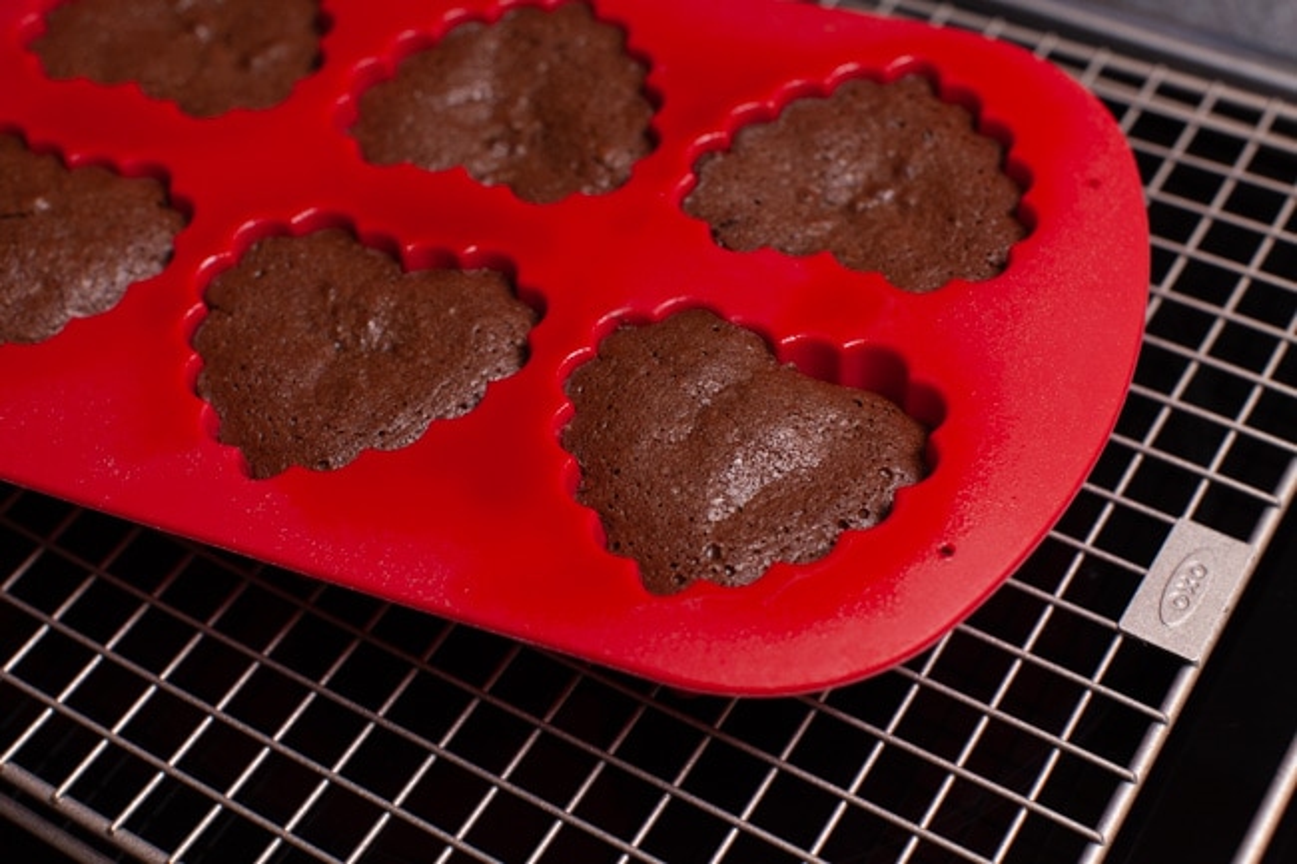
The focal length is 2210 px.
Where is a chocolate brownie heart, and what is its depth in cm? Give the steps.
Pixel: (727, 453)
Endpoints: (567, 426), (914, 481)
Size in pixels = sqrt((914 - 567)^2 + (481 - 426)^2) = 351 px
Physical size: about 6.3 cm
Depth = focal length * physical size / size in pixels = 2210 * 6.3 / 351 = 39.7 cm
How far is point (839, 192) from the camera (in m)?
0.436
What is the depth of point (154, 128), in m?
0.453
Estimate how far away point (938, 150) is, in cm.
43.7
